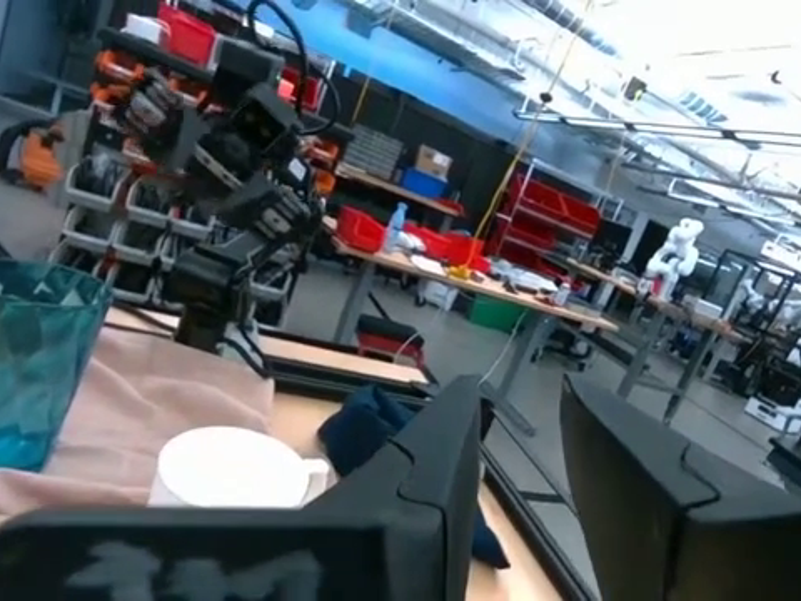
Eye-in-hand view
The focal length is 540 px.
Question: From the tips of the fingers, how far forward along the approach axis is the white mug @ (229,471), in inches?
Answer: 6 in

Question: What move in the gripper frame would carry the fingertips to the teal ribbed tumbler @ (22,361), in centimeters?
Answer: 33 cm to the left, then 12 cm down, then 25 cm forward

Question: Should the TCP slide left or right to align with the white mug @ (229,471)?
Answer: Left

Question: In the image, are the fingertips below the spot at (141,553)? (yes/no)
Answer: No

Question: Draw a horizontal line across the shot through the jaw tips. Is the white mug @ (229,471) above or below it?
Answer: Below

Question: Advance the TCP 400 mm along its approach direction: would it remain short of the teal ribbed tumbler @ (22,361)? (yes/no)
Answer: No

